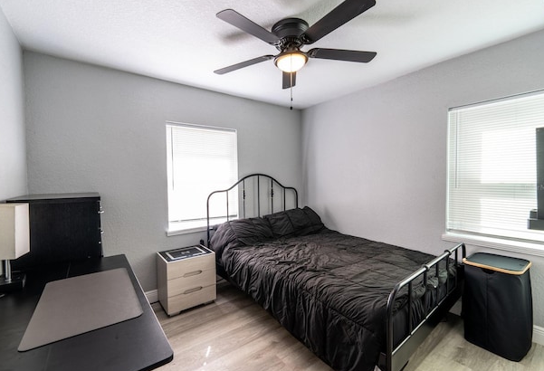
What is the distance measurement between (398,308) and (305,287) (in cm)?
61

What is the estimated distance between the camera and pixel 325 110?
357 centimetres

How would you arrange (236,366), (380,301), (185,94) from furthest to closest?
(185,94) → (236,366) → (380,301)

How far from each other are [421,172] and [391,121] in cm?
67

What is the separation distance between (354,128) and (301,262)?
1.94 m

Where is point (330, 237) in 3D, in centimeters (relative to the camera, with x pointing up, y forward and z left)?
(-66, 310, -75)

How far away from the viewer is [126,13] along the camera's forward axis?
156cm

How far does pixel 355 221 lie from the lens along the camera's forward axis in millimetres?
3231

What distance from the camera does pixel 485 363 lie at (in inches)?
70.5

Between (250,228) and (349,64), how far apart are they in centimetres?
203

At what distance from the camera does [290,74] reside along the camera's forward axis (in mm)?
2095

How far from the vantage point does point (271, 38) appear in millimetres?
1564

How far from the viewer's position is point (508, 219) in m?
2.16

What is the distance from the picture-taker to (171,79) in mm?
2605

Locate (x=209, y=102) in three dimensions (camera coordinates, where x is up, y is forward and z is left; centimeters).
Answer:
(102, 297, 77)

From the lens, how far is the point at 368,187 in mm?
3068

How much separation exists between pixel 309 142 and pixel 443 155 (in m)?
1.83

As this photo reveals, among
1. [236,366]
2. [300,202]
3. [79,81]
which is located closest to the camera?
[236,366]

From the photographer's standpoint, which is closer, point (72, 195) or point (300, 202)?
point (72, 195)

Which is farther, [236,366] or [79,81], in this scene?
[79,81]

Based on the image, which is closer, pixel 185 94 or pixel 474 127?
pixel 474 127

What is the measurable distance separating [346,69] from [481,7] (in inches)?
41.3

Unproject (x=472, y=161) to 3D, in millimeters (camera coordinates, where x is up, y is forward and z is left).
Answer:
(224, 2325, -1880)
